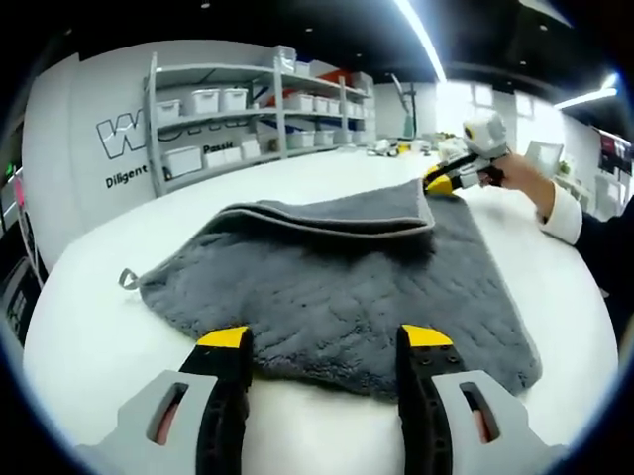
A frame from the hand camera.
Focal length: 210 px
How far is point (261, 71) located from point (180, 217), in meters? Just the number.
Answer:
2.439
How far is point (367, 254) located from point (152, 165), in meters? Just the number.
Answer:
2.582
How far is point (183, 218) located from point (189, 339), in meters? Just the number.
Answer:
0.339
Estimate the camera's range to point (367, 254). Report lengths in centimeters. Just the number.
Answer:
17.0
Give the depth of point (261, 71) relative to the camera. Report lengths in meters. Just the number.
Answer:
1.851
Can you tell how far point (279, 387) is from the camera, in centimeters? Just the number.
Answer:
9.8
